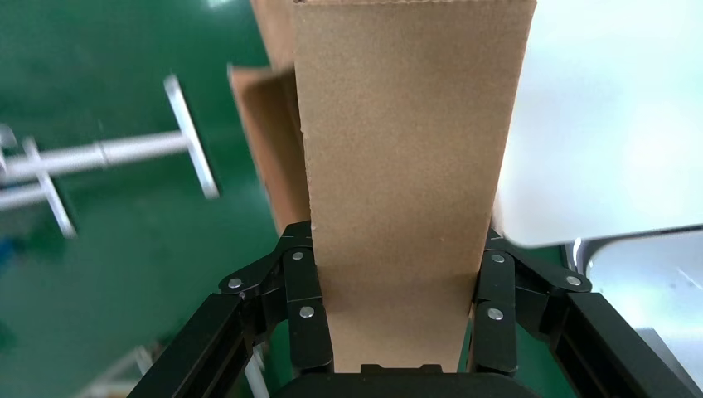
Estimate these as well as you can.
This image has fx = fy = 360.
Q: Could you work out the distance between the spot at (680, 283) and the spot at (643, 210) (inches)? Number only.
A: 20.9
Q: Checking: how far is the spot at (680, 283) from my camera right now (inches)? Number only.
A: 34.7
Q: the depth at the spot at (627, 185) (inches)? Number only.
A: 21.1
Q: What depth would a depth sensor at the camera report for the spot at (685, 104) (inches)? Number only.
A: 18.9
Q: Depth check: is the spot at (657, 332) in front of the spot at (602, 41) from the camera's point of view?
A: No.
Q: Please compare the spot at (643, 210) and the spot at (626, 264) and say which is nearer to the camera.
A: spot at (643, 210)
